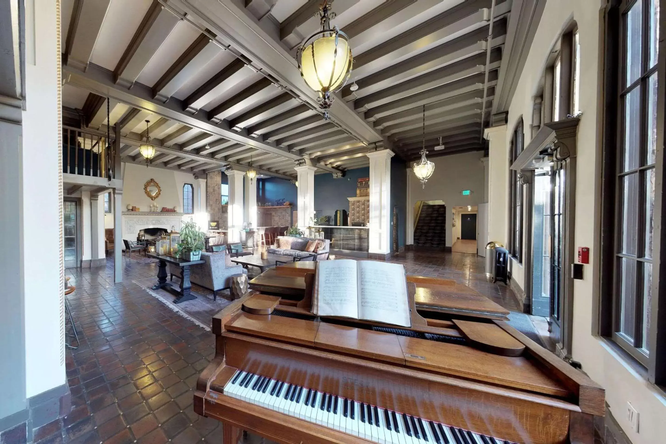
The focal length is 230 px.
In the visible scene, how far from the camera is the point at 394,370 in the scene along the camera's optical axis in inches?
31.4

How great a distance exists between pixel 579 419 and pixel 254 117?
6221mm

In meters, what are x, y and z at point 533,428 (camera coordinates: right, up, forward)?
(0.63, -0.64, 0.70)

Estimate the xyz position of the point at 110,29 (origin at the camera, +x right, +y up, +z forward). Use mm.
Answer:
(-2956, 2562, 3004)

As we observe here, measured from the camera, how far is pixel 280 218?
13.0 metres

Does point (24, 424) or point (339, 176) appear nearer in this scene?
point (24, 424)

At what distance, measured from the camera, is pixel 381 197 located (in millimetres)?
7355

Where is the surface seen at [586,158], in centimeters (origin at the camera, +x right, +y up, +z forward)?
(193, 48, 172)

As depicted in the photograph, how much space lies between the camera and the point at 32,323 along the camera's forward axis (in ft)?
4.77

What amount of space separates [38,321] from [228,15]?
333 cm

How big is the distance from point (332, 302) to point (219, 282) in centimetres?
355

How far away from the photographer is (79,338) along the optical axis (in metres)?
2.59

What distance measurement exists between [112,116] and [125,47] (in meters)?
3.34

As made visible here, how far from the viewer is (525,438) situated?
28.1 inches

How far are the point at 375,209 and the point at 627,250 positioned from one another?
6.09m

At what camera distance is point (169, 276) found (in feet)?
17.6

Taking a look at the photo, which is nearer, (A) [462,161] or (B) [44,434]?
(B) [44,434]

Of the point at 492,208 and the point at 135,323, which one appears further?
the point at 492,208

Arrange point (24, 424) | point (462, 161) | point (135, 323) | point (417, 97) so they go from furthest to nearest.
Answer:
point (462, 161) > point (417, 97) > point (135, 323) > point (24, 424)

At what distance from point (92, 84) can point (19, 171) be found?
362 centimetres

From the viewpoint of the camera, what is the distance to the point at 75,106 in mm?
5234

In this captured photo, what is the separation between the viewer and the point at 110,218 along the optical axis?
8.80 m

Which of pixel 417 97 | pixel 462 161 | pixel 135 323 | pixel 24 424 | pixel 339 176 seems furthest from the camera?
pixel 339 176
